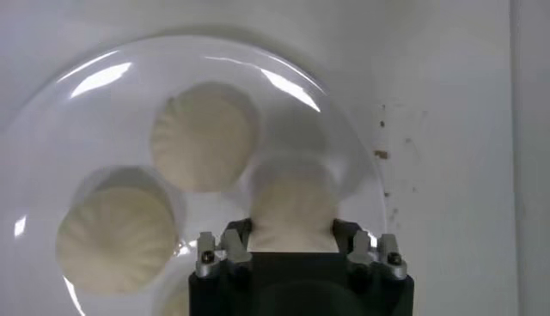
- the spot at (381, 160) farther than the spot at (140, 167) by: 3.7 cm
- deeper of the spot at (239, 112) and the spot at (369, 276): The spot at (239, 112)
- the spot at (47, 257) observed depth: 22.3 cm
- Euclidean the spot at (192, 252)–the spot at (381, 160): 19.9 cm
- the spot at (294, 62) depth (from camera): 26.0 cm
